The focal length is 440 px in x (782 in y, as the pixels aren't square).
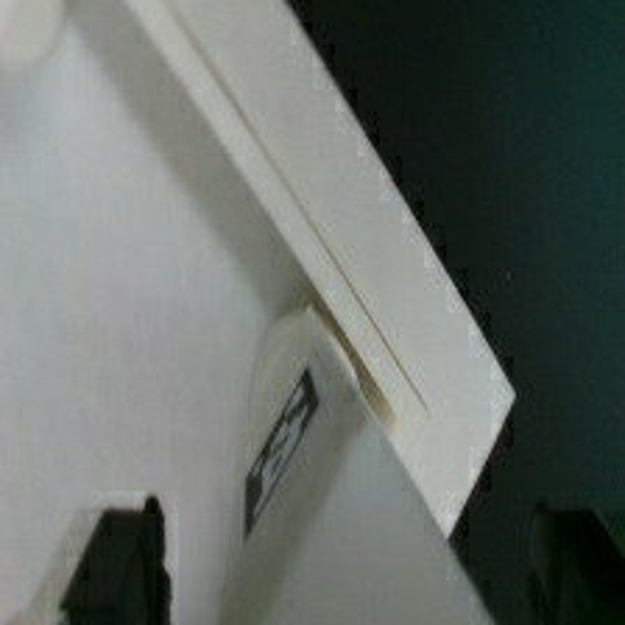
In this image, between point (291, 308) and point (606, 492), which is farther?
point (606, 492)

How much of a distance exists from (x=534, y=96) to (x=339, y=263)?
8.7 cm

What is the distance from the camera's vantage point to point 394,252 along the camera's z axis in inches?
4.94

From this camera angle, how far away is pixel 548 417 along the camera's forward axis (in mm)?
169

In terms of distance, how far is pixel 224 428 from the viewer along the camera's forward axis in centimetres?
14.9

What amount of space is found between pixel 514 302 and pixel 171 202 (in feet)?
0.402

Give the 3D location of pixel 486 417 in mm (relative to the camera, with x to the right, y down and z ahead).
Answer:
(51, 19, 134)

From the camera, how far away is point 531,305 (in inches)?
6.46

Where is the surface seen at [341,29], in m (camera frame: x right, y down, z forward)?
(0.008, -0.052, 0.146)

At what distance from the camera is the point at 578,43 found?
0.520 ft

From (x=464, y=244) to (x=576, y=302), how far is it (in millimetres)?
47

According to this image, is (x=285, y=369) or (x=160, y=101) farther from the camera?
(x=160, y=101)

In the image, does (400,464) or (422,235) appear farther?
(422,235)

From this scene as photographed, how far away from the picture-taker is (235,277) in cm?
14.5

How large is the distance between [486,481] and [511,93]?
0.264 ft

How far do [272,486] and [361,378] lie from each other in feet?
0.183

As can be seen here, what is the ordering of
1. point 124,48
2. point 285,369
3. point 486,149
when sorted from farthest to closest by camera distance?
point 486,149
point 124,48
point 285,369

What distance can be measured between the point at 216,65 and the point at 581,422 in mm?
153

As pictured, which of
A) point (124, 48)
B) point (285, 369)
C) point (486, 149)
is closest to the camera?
point (285, 369)

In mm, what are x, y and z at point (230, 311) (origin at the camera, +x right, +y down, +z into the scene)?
(-29, 1, 145)

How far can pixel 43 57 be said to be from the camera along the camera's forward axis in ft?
0.432

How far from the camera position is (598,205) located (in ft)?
0.540

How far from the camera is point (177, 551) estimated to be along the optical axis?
0.492 ft
